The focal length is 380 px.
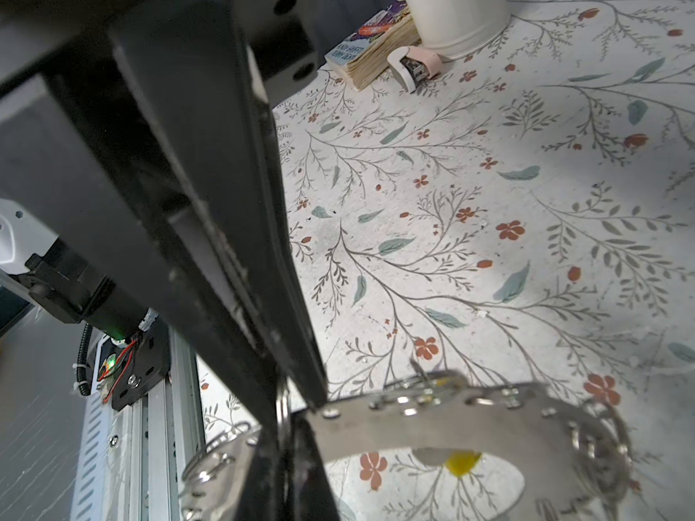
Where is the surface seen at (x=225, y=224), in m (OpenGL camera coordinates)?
(-0.023, 0.006, -0.069)

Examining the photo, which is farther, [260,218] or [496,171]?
[496,171]

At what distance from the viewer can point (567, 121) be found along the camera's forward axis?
0.312 meters

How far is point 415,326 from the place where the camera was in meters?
0.276

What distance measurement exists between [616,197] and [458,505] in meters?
0.192

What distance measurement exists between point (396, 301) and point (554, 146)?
0.524ft

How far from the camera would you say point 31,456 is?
39.6 centimetres

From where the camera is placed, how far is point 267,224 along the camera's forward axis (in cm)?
7.1

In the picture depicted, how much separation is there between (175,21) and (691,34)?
0.385m

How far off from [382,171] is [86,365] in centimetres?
41.2

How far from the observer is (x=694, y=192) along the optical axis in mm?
244

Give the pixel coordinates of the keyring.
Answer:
[443, 408]

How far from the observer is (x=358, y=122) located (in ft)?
1.498

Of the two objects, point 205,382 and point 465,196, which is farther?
point 205,382

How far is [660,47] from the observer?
31.0 cm

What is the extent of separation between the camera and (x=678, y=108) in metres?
0.276

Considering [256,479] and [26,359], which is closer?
[256,479]

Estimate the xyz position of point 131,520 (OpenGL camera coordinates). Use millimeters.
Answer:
(-167, -187, -293)
